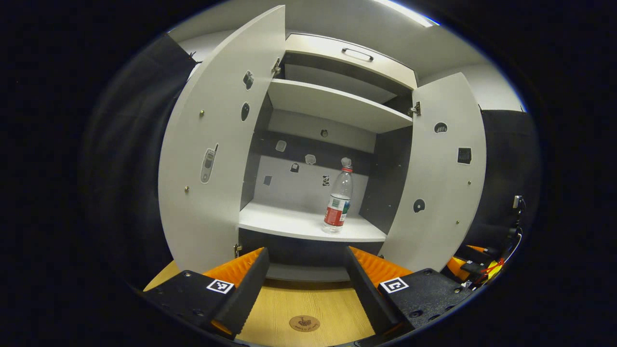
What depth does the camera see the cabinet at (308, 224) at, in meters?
0.477 m or so.
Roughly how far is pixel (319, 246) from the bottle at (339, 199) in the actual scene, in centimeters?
Close to 35.9 cm.
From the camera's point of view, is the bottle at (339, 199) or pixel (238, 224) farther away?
I think the bottle at (339, 199).
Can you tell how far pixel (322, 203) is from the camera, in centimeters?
The camera is 68.8 cm from pixel (322, 203).
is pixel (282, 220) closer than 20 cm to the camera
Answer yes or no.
no
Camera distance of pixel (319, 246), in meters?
I'd estimate 0.630 m.
